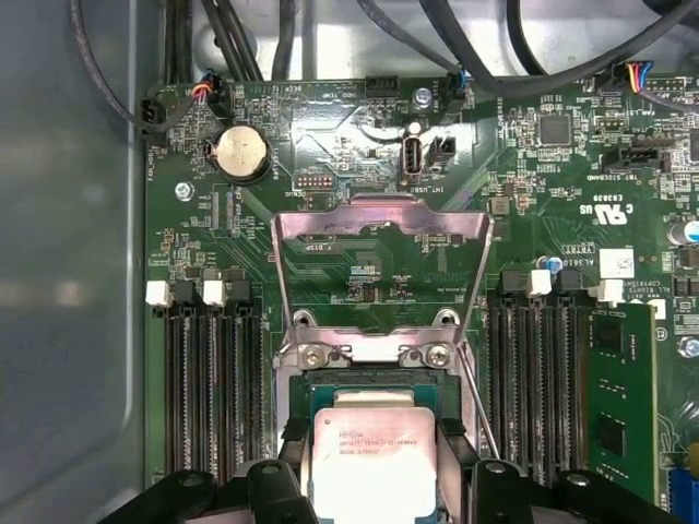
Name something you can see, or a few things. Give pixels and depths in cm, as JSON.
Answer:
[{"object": "cpu cover", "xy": [380, 212], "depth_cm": 16.7}]

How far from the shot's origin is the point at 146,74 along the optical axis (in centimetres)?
17.6

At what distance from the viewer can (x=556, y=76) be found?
16.2 centimetres

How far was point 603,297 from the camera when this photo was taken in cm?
14.7

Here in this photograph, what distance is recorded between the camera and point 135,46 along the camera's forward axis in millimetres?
169

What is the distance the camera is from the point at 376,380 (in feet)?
0.52

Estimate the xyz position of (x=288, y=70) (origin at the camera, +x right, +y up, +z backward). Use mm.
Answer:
(-25, 86, -188)

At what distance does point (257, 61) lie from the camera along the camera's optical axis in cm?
18.9

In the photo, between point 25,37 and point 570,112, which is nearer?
point 25,37

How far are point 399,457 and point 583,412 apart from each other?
7.1 centimetres

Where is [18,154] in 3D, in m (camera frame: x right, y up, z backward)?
(-0.084, 0.029, -0.110)

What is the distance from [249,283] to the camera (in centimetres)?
15.5

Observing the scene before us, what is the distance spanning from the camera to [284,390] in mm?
165

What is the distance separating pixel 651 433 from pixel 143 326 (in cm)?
17.8

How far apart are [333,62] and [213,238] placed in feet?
0.30

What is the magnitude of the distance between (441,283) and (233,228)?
0.276 feet

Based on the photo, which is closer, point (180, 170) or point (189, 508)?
point (189, 508)
